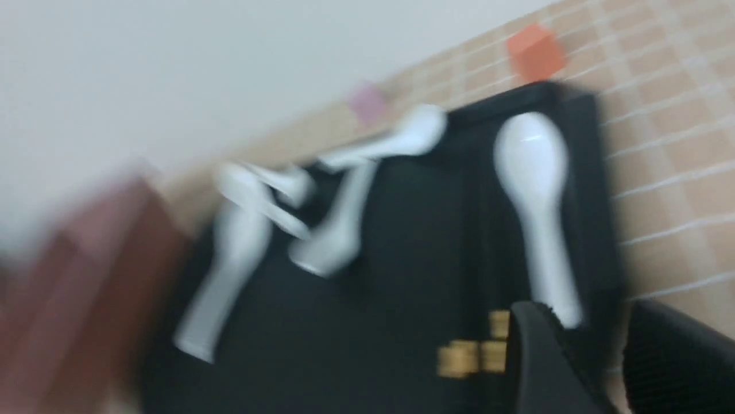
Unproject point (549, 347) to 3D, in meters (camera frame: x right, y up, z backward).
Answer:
(0.035, -0.026, -0.099)

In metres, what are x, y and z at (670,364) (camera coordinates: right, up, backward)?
(0.057, -0.029, -0.098)

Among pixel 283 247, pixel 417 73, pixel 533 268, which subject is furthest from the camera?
pixel 417 73

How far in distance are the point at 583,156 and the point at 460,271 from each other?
10.8 centimetres

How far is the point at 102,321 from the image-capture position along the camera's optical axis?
49.7 cm

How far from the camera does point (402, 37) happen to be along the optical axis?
60.0 cm

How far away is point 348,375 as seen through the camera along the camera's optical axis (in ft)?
1.171

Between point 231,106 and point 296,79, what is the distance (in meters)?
0.104

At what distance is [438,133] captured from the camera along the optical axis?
465mm

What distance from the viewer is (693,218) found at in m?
0.289

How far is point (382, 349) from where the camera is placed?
0.352 metres

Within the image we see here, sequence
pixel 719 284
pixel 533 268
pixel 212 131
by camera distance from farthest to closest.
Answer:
1. pixel 212 131
2. pixel 533 268
3. pixel 719 284

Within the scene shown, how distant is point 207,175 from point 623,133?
21.40 inches

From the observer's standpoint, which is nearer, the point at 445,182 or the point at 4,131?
the point at 445,182

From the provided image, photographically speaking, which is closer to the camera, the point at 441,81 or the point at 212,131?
the point at 441,81

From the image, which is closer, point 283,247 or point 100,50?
point 283,247

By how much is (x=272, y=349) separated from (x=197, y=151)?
0.433 meters

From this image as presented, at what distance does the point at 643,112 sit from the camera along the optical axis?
1.190 ft

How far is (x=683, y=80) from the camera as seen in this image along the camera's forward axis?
363 millimetres

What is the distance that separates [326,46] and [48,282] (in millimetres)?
435

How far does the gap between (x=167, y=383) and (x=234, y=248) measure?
13.6 centimetres

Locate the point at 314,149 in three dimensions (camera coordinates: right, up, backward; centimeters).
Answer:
(-6.1, 7.1, -59.7)

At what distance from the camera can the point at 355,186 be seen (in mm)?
479
